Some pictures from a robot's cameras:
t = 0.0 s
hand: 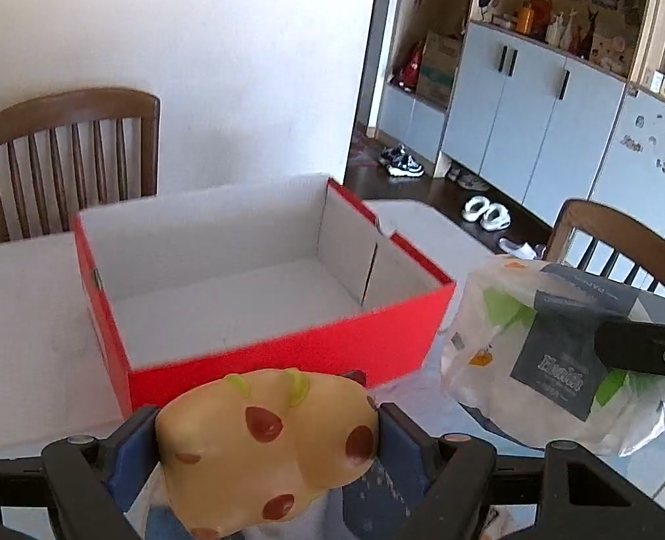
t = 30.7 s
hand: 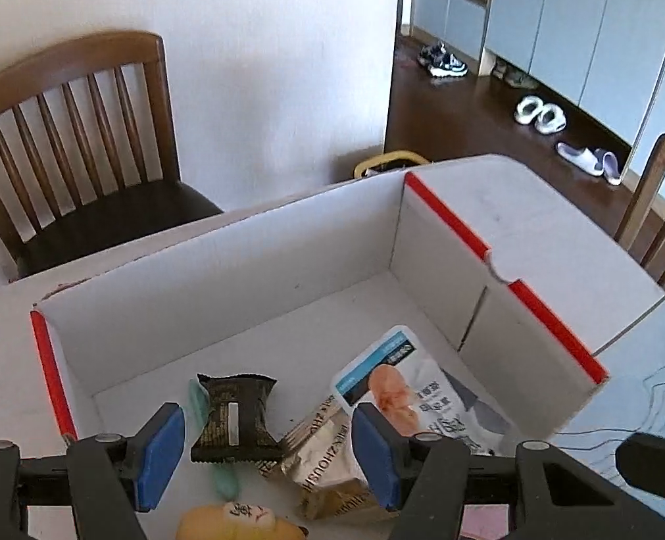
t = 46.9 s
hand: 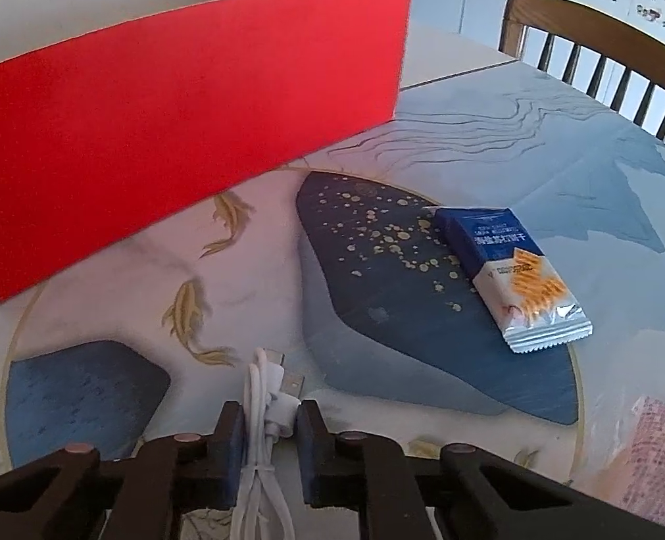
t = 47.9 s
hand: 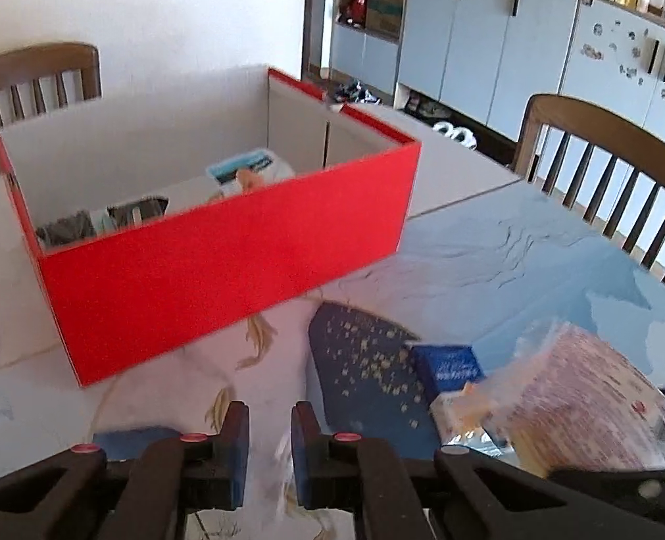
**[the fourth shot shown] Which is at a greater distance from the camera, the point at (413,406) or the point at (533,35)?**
The point at (533,35).

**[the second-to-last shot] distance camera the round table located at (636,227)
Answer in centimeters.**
About 28.4 cm.

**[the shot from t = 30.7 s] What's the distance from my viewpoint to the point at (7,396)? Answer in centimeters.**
About 32.3 cm.

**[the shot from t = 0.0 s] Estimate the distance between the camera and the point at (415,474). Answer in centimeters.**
About 10.7 cm.

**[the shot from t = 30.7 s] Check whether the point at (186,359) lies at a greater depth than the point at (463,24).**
No.

